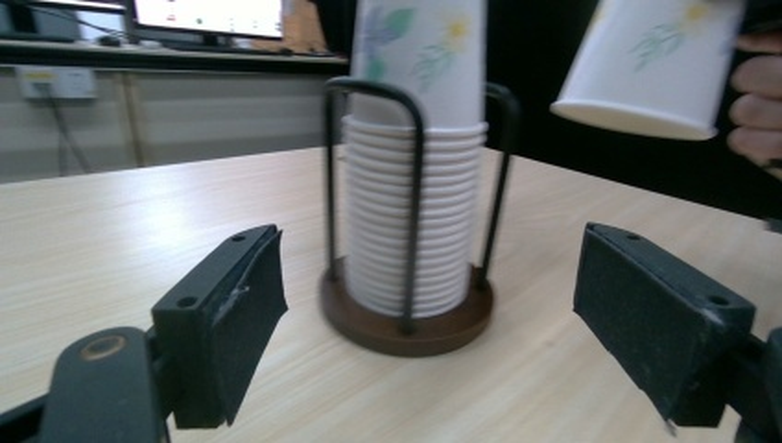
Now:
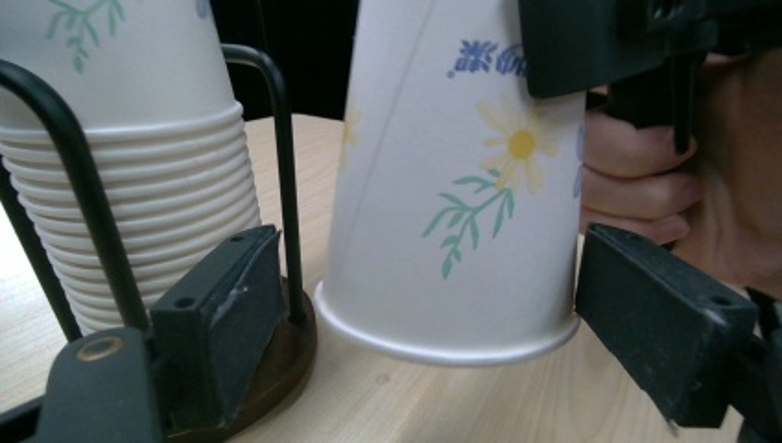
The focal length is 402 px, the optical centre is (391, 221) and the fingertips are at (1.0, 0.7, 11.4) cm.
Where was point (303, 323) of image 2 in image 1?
[486, 291]
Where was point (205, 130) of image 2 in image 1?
[465, 137]
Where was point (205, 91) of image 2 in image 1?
[473, 112]
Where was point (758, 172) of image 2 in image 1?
out of view
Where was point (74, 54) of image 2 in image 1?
[422, 84]
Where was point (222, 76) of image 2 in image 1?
[481, 103]
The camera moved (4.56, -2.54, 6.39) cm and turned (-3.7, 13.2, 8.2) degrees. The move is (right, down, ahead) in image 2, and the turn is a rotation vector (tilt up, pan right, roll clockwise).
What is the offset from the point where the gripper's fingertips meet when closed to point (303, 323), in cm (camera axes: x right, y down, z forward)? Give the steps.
Same point in image 1: (486, 291)
Lens distortion: small
With the camera's turn undone = (486, 291) rotated by (3.7, -13.2, -8.2) degrees = (398, 256)
Disparity in x = 398 − 303 = 95 px
Pixels from centre = 398 − 391 = 7 px
Depth = (focal length × move right − pixels from centre × move ahead) ÷ disparity = (402 × 4.56 − 7 × 6.39) ÷ 95 = (1833.12 − 44.73) ÷ 95 = 1788.39 ÷ 95 = 18.8 cm
Right of the camera = (x − centre x) × depth ÷ focal length = (303 − 391) × 18.8 ÷ 402 = -4.1 cm
Down from the camera = (y − centre y) × depth ÷ focal length = (323 − 221) × 18.8 ÷ 402 = 4.8 cm
Offset = (right, down, depth) − fingertips = (-4.1, 4.8, 18.8) − (1.0, 0.7, 11.4) = (-5.1, 4.1, 7.4) cm
Between the fingers? no
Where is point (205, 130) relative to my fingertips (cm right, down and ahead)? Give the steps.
Same point in image 1: (465, 137)
Lens distortion: small
With the camera's turn undone = (465, 137) rotated by (3.7, -13.2, -8.2) degrees = (358, 108)
Disparity in x = 358 − 205 = 153 px
Pixels from centre = 358 − 391 = -33 px
Depth = (focal length × move right − pixels from centre × move ahead) ÷ disparity = (402 × 4.56 − (-33) × 6.39) ÷ 153 = (1833.12 − (-210.87)) ÷ 153 = 2043.99 ÷ 153 = 13.4 cm
Right of the camera = (x − centre x) × depth ÷ focal length = (205 − 391) × 13.4 ÷ 402 = -6.2 cm
Down from the camera = (y − centre y) × depth ÷ focal length = (130 − 221) × 13.4 ÷ 402 = -3.0 cm
Offset = (right, down, depth) − fingertips = (-6.2, -3.0, 13.4) − (1.0, 0.7, 11.4) = (-7.2, -3.7, 2.0) cm
Between the fingers? no
